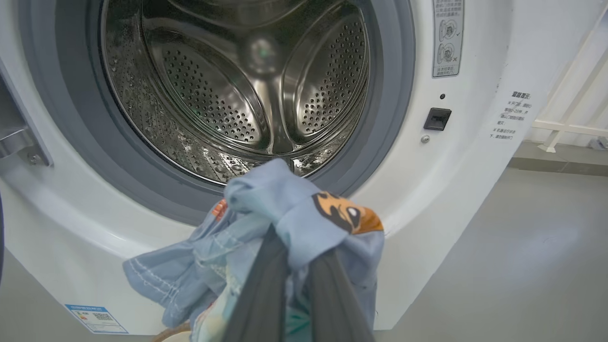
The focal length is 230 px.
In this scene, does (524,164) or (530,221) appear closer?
(530,221)

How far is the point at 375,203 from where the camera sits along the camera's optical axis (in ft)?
0.888

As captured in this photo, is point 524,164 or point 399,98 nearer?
point 399,98

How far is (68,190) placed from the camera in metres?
0.226

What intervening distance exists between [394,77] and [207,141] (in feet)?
1.564

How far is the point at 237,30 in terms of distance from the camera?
1.494ft

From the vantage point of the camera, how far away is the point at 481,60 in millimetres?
188

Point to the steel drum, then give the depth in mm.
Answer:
(247, 95), 530 mm

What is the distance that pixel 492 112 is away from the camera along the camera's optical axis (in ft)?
0.661

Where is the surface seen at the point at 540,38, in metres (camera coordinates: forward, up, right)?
(0.169, 0.099, 0.184)

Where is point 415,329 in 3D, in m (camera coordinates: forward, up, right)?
(0.464, -0.335, 0.226)

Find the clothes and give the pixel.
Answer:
(295, 213)

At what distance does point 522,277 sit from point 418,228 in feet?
1.933

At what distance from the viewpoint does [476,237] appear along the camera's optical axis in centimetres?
69.9

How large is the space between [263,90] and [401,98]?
1.246 feet

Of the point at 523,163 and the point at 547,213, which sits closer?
the point at 547,213

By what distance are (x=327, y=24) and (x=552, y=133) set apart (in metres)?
1.500

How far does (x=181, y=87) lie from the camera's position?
51.4 centimetres

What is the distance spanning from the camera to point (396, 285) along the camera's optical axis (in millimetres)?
347
